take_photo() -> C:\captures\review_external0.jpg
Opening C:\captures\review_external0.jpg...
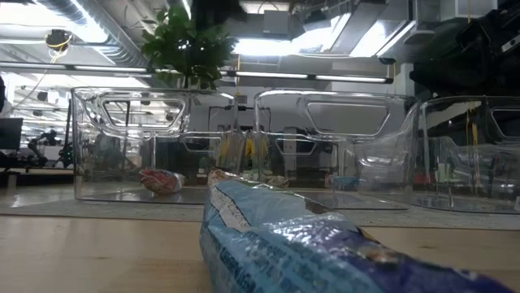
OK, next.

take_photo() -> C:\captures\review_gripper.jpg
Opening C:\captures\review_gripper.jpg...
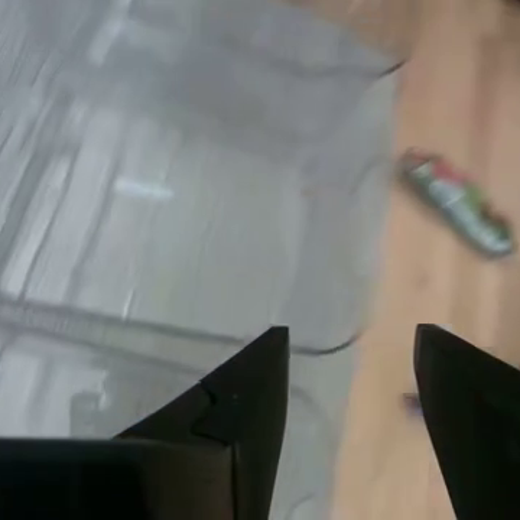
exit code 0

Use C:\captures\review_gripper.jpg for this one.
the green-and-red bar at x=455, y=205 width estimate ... 4 cm
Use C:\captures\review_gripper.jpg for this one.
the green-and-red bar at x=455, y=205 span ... 13 cm
